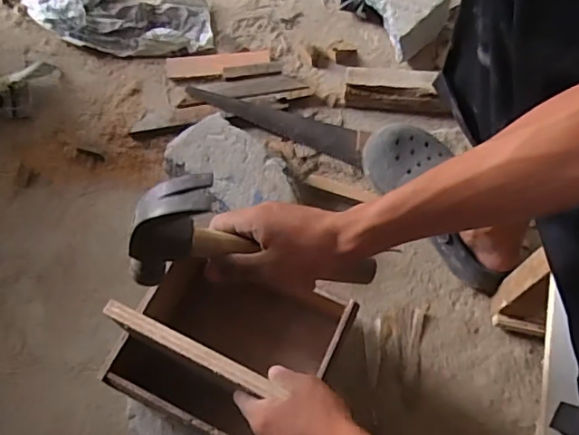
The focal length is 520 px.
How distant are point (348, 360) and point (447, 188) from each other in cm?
39.2

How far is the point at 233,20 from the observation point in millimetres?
958

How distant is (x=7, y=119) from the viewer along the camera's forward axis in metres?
0.883

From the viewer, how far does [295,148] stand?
0.834 m

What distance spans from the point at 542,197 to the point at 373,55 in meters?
0.612

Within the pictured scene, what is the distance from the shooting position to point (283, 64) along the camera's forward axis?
35.40 inches

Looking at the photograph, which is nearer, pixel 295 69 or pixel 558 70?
pixel 558 70

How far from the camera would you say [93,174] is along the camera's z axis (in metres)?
0.853

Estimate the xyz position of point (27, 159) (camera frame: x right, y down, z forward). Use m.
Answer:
(-0.416, -0.090, 0.856)

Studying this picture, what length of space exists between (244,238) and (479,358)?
1.401 ft

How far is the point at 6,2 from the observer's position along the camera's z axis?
99.8 cm

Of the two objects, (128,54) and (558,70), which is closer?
(558,70)

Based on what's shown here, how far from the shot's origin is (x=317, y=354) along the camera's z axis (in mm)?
609

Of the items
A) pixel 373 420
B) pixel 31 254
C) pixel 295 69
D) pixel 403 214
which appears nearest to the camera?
pixel 403 214

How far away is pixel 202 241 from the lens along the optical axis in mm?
426

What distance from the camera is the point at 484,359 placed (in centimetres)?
68.4

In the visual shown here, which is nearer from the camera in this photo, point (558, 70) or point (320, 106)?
point (558, 70)

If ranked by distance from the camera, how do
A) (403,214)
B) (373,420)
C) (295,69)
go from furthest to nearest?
1. (295,69)
2. (373,420)
3. (403,214)

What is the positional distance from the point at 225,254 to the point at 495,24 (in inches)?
12.34

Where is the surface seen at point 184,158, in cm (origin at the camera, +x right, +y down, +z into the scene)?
(-15.2, -8.4, 76.9)

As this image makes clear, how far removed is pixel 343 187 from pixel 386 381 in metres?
0.295

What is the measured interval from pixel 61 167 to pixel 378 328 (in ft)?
1.848

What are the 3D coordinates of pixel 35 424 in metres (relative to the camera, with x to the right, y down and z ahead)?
(-0.342, 0.280, 0.689)
